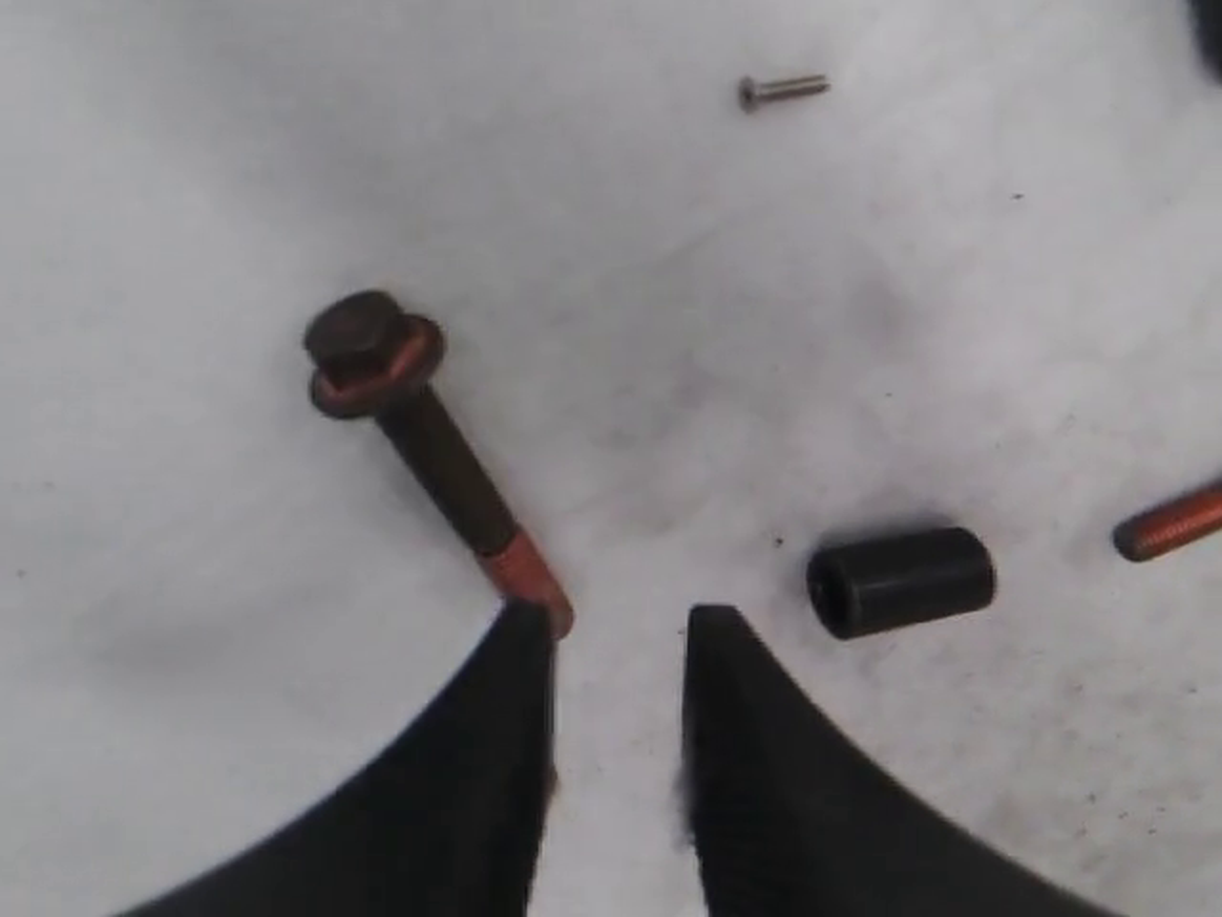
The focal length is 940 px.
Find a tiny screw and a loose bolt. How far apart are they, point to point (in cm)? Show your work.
Tiny screw: pixel (783, 90), depth ≈ 14.6 cm
Loose bolt: pixel (430, 461), depth ≈ 14.3 cm
Offset across the image ≈ 7.9 cm
Depth offset = 14.6 − 14.3 = 0.3 cm
Straight-line distance = √(offset across the image² + depth offset²) = √(7.9² + 0.3²) = 7.9 cm
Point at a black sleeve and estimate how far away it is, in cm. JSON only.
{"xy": [902, 579], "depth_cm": 18.5}
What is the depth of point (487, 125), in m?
0.136
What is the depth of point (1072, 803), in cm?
27.0
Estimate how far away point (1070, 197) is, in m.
0.174
